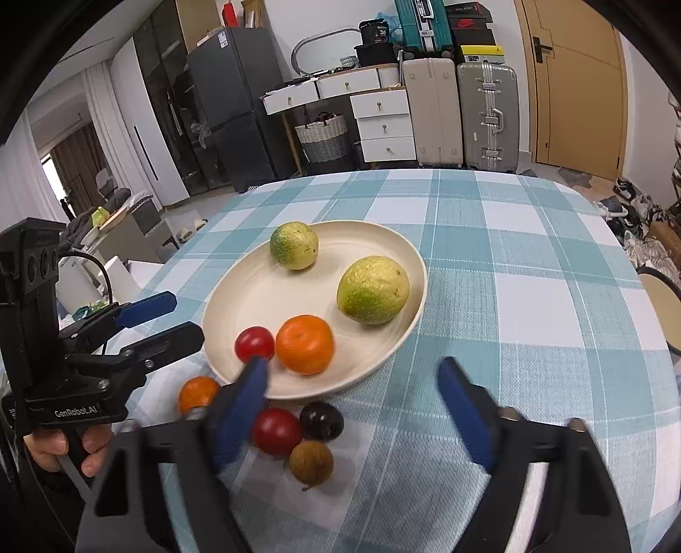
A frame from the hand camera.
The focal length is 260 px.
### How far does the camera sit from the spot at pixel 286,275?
11.3in

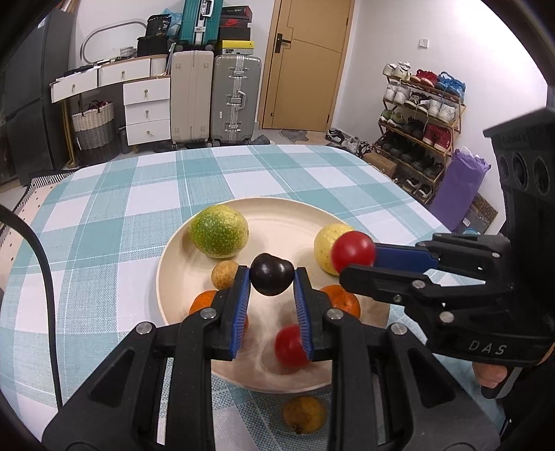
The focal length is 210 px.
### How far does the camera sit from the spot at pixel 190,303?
7.3in

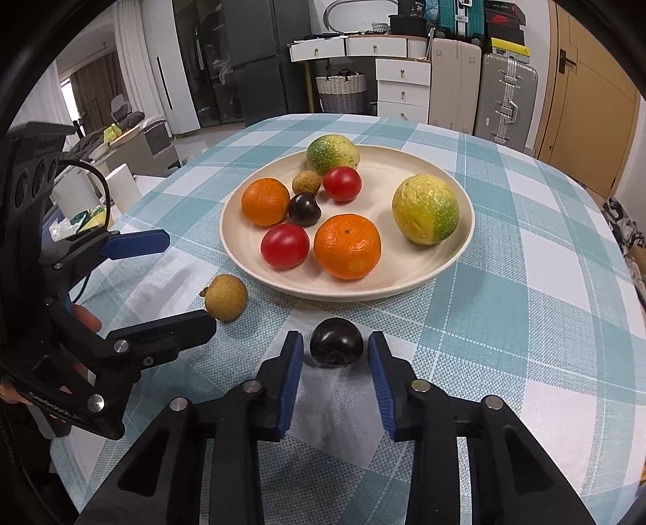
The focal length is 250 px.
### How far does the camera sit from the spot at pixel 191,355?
5.7in

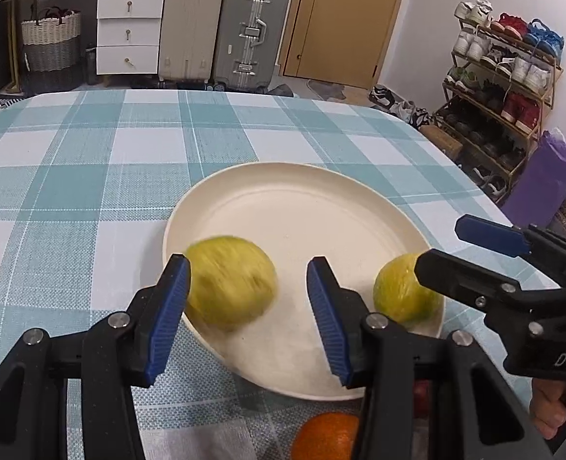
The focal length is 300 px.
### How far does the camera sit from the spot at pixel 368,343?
3.0in

